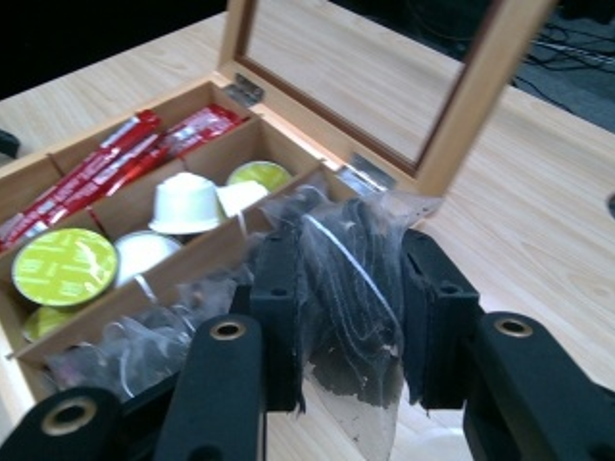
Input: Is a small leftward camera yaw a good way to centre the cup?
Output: Yes.
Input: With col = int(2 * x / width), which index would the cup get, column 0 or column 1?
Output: Column 0.
